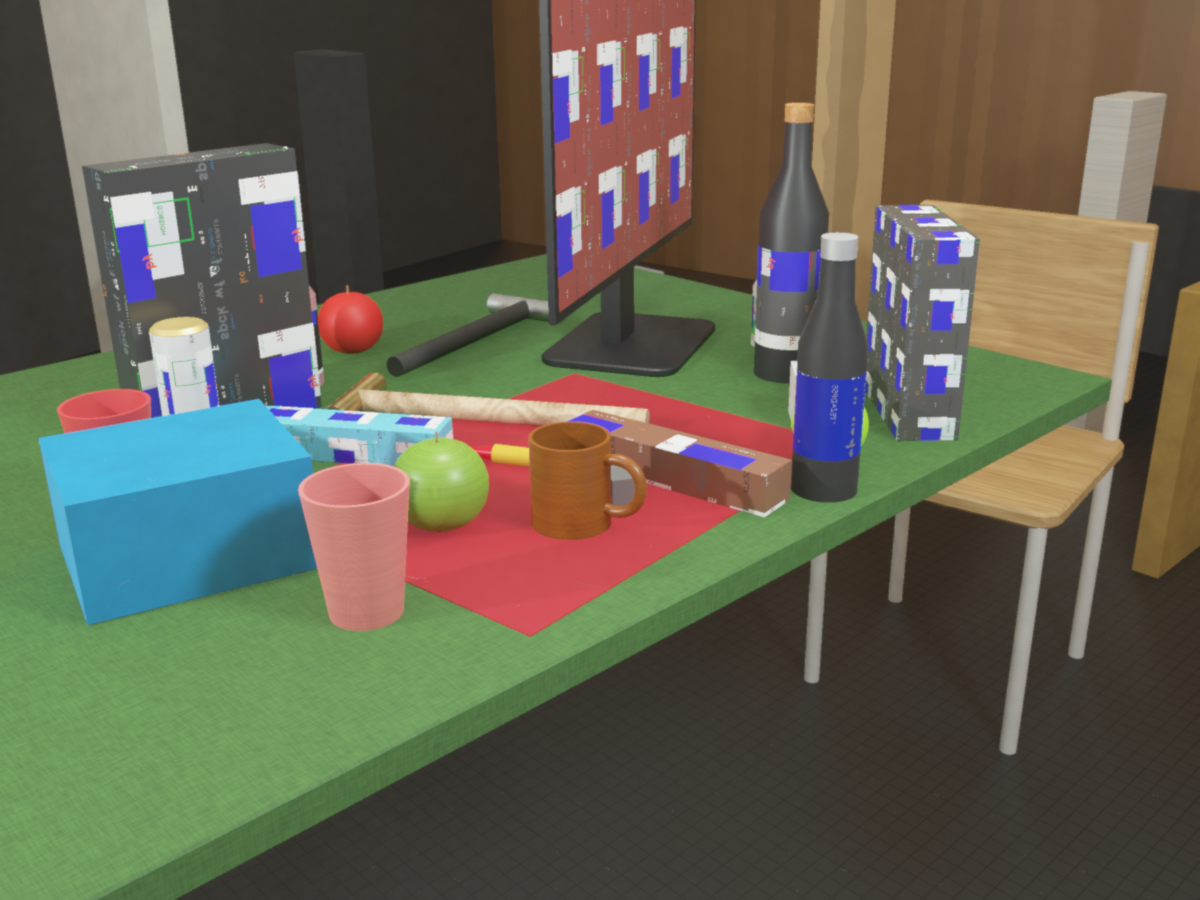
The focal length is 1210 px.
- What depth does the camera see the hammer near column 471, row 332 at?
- About 4.9 feet.
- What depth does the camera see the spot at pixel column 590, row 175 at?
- About 4.2 feet.
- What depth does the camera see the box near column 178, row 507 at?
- About 2.9 feet.
